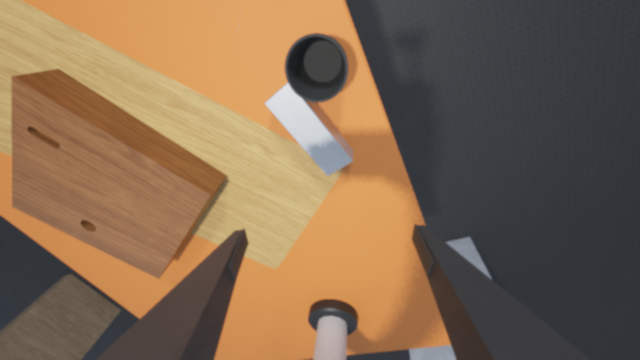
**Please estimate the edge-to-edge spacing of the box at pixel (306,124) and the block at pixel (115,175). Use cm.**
12

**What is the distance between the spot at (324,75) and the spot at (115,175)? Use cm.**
26

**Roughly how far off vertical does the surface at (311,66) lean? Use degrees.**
89

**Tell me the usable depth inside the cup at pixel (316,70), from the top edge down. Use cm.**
5

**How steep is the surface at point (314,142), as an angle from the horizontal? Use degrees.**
0

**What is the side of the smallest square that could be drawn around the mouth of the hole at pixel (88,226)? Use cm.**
2

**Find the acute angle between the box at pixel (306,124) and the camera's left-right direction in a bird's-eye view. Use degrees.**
51

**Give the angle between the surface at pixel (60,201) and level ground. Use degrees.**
0

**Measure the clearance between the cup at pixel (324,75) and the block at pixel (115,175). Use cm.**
16

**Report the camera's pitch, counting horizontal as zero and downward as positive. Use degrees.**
57

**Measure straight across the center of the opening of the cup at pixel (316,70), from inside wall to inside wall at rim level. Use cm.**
5

